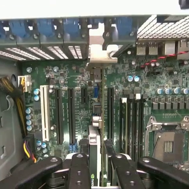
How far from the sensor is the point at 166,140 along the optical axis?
254 millimetres

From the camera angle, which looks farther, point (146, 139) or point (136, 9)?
point (146, 139)

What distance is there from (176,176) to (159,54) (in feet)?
0.622

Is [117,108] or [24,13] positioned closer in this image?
[24,13]

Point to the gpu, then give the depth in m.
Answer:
[95, 158], 0.133 m

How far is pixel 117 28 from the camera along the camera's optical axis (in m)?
0.122

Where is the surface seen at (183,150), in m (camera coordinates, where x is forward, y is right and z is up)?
(0.258, 0.145, -0.092)

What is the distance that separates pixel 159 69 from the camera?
0.806 feet

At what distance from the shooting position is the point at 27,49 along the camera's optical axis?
15.2cm

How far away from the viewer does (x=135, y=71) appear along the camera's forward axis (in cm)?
24.4

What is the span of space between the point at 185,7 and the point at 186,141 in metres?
0.230

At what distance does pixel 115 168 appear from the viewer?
9.2cm

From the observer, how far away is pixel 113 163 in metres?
0.100

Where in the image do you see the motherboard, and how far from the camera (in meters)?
[146, 78], 0.246 meters

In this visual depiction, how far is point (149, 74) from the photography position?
0.242 meters

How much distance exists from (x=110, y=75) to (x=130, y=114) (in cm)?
6.9

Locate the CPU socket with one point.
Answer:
[170,143]

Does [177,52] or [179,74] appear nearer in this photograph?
[177,52]

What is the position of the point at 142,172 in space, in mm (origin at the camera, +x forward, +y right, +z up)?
(95, 29, -48)

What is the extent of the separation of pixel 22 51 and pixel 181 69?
0.228 m
